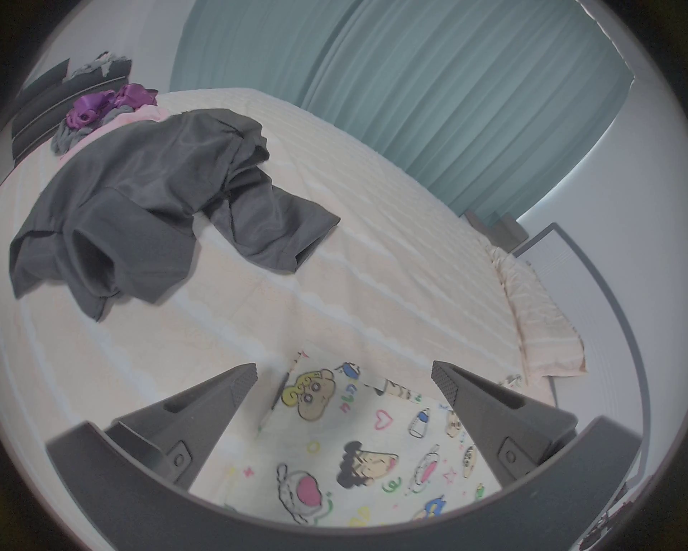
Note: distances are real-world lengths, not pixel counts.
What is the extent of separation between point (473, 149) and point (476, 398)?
144.9 cm

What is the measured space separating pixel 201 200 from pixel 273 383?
0.197 meters

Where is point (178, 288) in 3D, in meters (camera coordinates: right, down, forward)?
(-0.156, 0.012, 0.139)

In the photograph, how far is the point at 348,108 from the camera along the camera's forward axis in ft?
3.083

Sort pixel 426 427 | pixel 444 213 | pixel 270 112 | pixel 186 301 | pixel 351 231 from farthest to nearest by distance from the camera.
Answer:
pixel 444 213 > pixel 270 112 > pixel 351 231 > pixel 426 427 > pixel 186 301

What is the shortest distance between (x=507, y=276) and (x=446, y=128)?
94.9cm

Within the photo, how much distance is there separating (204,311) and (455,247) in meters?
0.680

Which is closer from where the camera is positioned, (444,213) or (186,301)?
(186,301)

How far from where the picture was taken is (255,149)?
19.5cm

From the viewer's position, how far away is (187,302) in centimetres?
13.8

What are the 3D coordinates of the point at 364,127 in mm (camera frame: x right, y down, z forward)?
(141, -960, 1007)

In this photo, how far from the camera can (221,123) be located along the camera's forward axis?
0.182 m

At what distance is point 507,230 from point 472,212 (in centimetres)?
31.0

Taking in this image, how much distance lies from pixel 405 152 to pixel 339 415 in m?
1.370

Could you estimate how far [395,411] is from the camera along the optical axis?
170mm

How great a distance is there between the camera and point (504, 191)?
103.2cm

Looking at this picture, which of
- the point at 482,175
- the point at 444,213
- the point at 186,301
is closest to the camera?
the point at 186,301

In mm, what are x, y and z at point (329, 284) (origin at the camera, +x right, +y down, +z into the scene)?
(-17, 11, 226)

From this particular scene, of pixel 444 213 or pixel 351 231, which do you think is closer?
pixel 351 231

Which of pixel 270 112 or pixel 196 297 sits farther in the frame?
pixel 270 112

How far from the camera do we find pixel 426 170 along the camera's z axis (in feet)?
3.598

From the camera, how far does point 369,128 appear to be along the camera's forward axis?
100.4 cm

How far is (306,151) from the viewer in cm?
43.8
